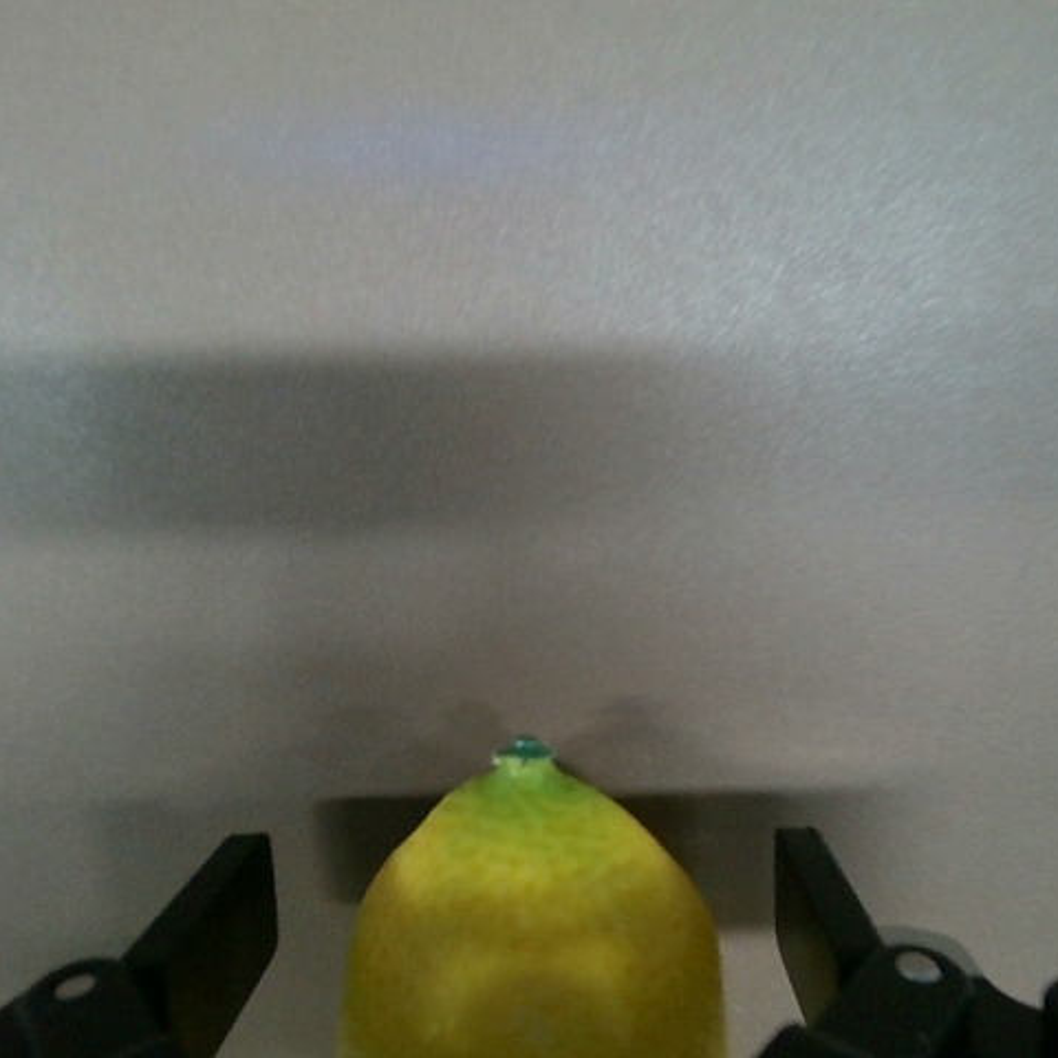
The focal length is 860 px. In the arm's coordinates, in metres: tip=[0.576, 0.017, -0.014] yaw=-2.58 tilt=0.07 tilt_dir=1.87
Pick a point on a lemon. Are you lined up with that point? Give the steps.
Lemon: at (530, 926)
Going straight down, the gripper lands at: (526, 842)
Error right in the image ≈ 0.003 m
Error up in the image ≈ 0.011 m (measured parallel to the ground, though from here the point appears below the landing spot)
Image right, in the arm's axes = (cos(yaw), sin(yaw)) = (cos(-2.58), sin(-2.58)) = (-0.846, -0.533)
Image up, in the arm's axes = (-sin(yaw), cos(yaw)) = (0.533, -0.846)
Move = error right · image right + error up · image up = 0.003 · (-0.846, -0.533) + 0.011 · (0.533, -0.846) = (0.003, -0.011) m
Target = tip + move = (0.576, 0.017) + (0.003, -0.011) = (0.579, 0.006) m
Distance to move = √(0.003² + (-0.011)²) = 0.011 m
Lined up (within 0.02 m)? 0.011 < 0.02, so yes
